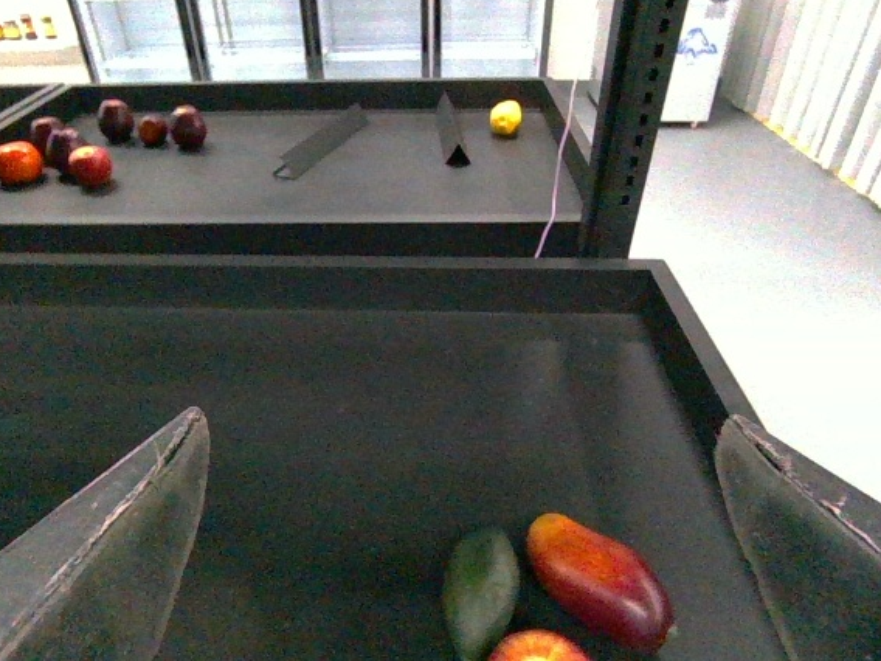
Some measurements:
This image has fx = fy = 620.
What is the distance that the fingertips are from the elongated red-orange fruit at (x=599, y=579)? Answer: It measures 430mm.
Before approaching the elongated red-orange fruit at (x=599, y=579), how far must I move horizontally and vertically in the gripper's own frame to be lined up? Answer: Move 133mm to the right and 346mm down.
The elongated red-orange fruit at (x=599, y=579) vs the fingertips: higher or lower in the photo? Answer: The elongated red-orange fruit at (x=599, y=579) is lower in the photo.
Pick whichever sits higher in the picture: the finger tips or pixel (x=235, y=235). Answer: Pixel (x=235, y=235) is higher in the picture.
